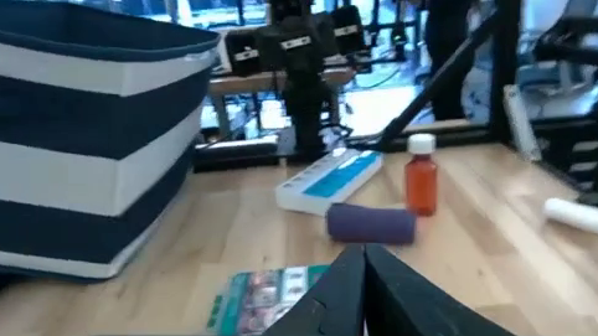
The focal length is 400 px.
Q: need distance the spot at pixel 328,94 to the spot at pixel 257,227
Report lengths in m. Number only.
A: 0.285
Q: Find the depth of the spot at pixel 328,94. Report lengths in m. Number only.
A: 0.717
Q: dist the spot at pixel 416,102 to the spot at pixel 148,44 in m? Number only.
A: 0.482
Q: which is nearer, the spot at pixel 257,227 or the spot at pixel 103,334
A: spot at pixel 103,334
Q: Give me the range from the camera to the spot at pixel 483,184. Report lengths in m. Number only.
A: 0.616
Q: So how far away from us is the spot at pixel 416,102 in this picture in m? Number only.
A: 0.769
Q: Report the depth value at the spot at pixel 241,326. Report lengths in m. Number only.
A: 0.303
